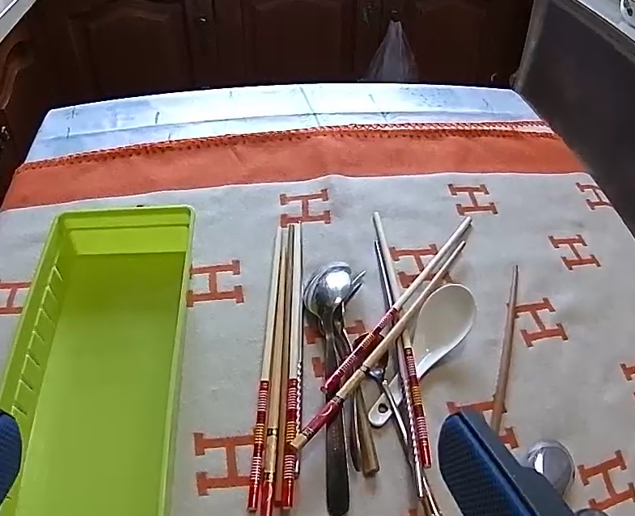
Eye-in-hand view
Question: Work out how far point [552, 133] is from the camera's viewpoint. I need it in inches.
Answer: 23.6 inches

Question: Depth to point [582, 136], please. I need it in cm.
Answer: 91.1 centimeters

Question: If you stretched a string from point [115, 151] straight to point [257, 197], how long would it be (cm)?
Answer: 17.5 centimeters

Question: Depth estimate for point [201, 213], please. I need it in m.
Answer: 0.444 meters

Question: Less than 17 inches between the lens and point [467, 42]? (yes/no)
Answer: No

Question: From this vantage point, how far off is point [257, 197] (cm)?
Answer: 46.2 centimeters

